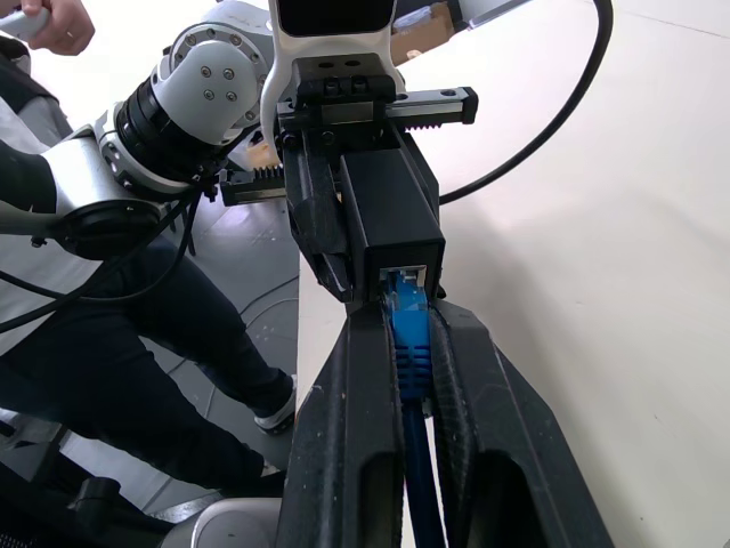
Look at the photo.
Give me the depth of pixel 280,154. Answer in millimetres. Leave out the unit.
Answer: 164
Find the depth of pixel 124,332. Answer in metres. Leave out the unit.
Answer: 0.674
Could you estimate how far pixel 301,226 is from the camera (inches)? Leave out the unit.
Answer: 4.9
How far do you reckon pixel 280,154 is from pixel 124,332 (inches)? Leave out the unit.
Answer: 24.4
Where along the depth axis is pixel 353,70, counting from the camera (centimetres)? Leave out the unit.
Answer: 15.6
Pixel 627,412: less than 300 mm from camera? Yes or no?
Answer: Yes
